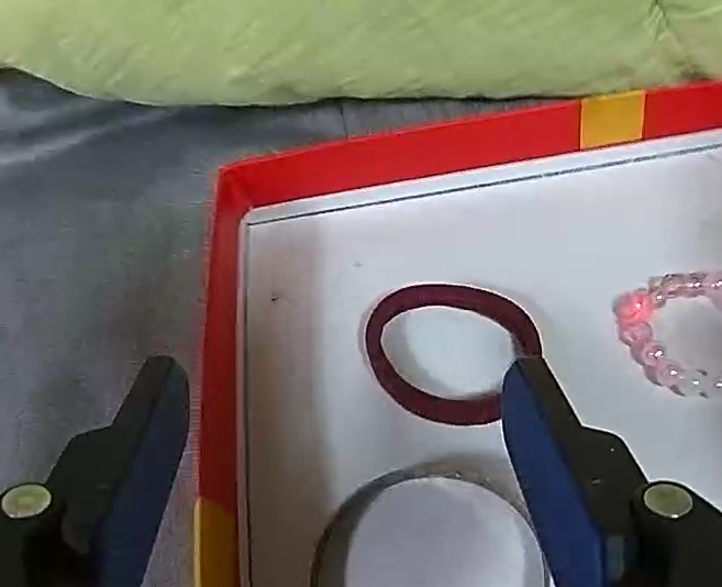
Am I right that the spot at <3, 146> is closer to the camera than the red tray @ <221, 324>, or not?
Answer:
nope
the depth at the spot at <451, 453>? Use centimeters. Leave out the unit.
Answer:
18.7
From the camera's viewpoint, is the spot at <126, 381> closer in than the spot at <30, 578>?
Answer:
nope
Tell me if the spot at <323, 284> is nearer to the camera than 10 cm.
Answer:
nope
Depth reading at the spot at <408, 118>? Use centimeters. Leave out the unit.
Answer:
27.1
depth of the spot at <406, 139>
Use centimeters. Leave out the unit.
Answer:
22.3
Work out how far the red tray @ <221, 324> is from the spot at <3, 146>. Use centimeters. Leave out the unit.
Answer:
19.8
I want to know how far the spot at <451, 453> is from the spot at <30, 578>. Use centimeters. Leave out the unit.
Answer:
13.6
